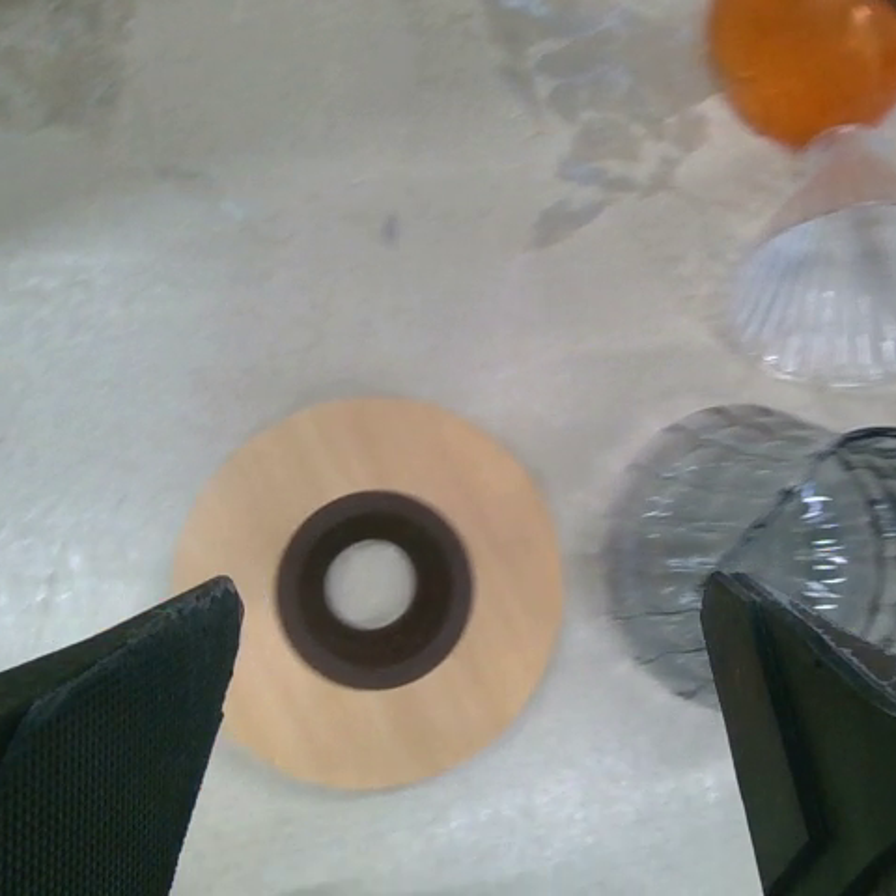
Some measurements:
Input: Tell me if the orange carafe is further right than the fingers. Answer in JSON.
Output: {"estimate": true}
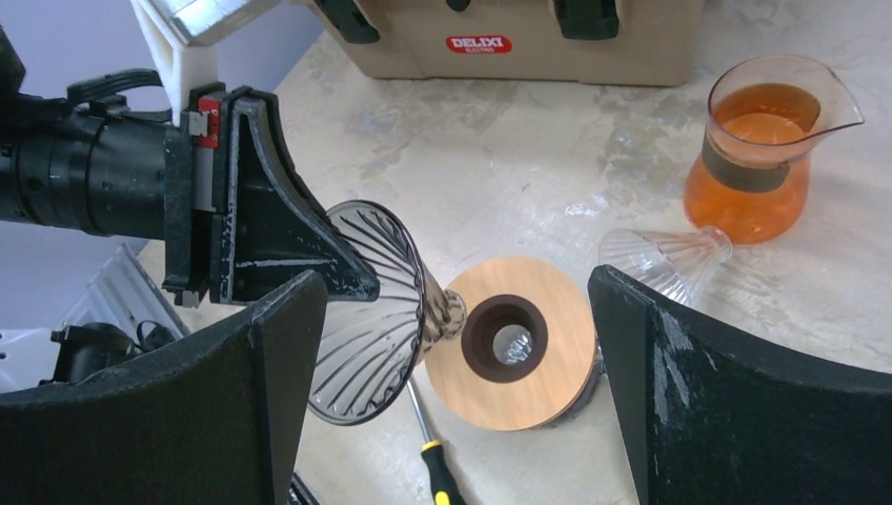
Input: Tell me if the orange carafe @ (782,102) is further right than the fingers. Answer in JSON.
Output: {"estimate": true}
